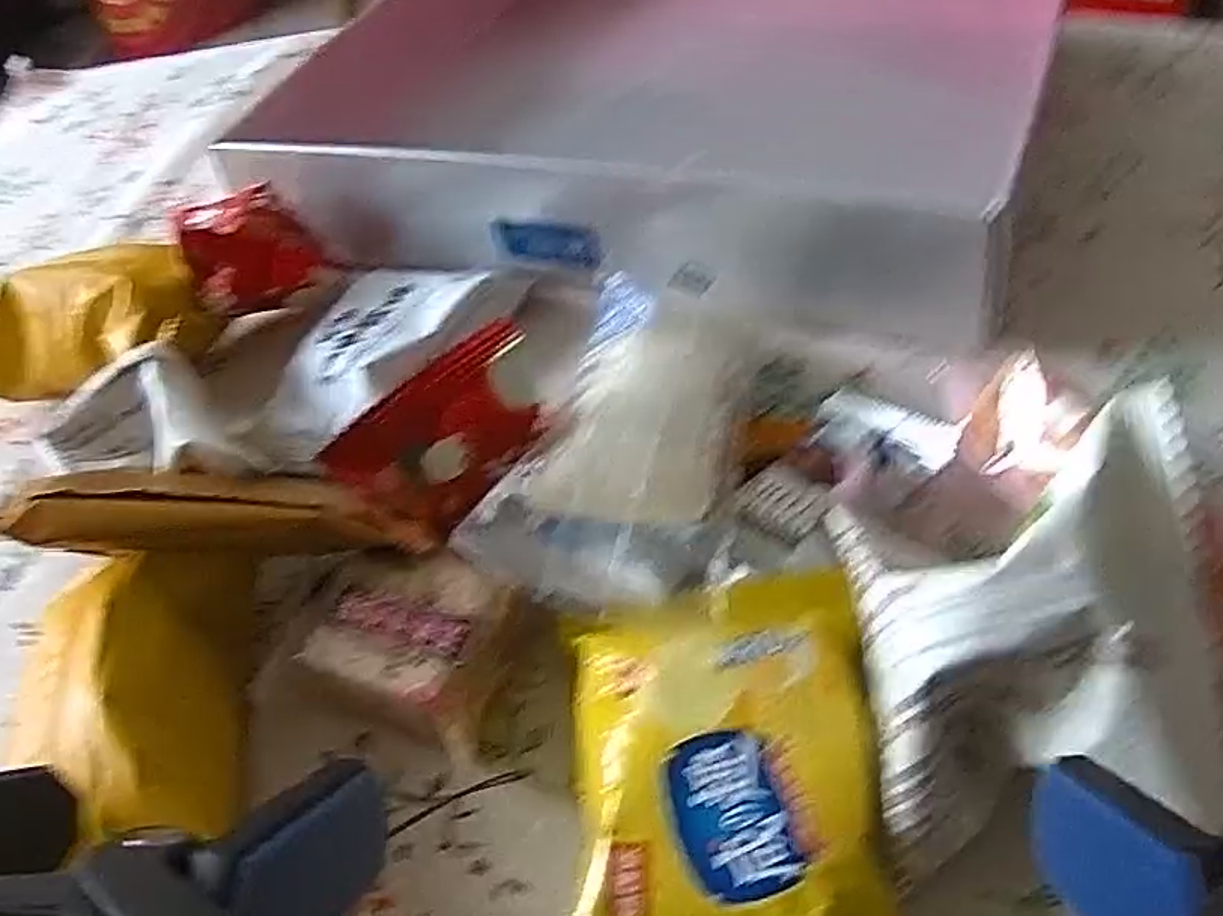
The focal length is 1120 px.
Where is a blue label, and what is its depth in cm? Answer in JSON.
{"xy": [733, 782], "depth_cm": 19.3}
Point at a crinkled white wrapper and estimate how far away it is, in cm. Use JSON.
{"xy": [1037, 603], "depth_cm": 17.3}
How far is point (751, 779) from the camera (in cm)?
19.3
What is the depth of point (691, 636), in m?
0.21
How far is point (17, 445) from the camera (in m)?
0.33
